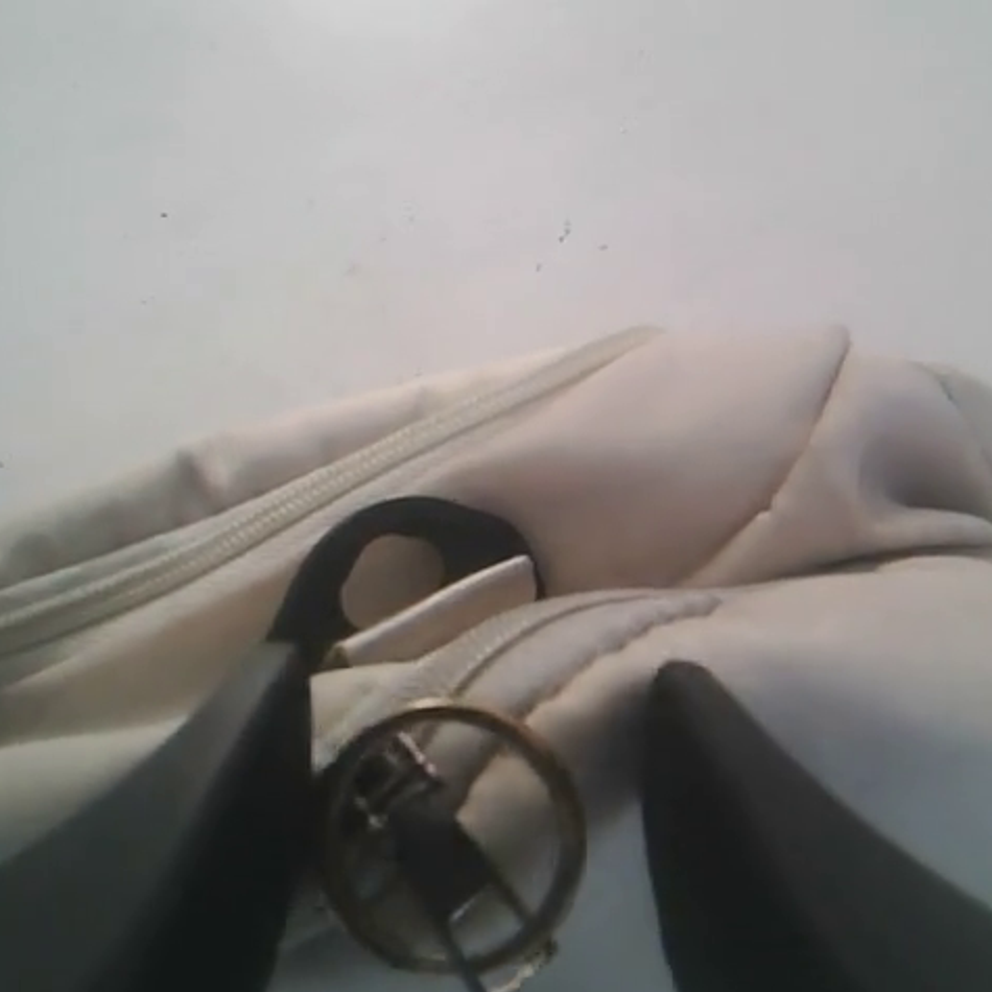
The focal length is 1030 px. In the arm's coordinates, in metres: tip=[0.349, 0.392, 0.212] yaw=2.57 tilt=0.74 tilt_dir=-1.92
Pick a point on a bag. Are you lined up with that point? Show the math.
Bag: pixel (892, 552)
Spot straight below the gripper: (598, 805)
Offset right in the picture ≈ 0.055 m
Offset up in the picture ≈ 0.028 m
Picture right, in the arm's axes = (cos(yaw), sin(yaw)) = (cos(2.57), sin(2.57)) = (-0.841, 0.541)
Picture up, in the arm's axes = (-sin(yaw), cos(yaw)) = (-0.541, -0.841)
Move = offset right × picture right + offset up × picture up = 0.055 × (-0.841, 0.541) + 0.028 × (-0.541, -0.841) = (-0.061, 0.006) m
Target = tip + move = (0.349, 0.392) + (-0.061, 0.006) = (0.288, 0.398) m
Distance to move = √((-0.061)² + 0.006²) = 0.061 m
Lined up (within 0.02 m)? 0.061 ≥ 0.02, so no
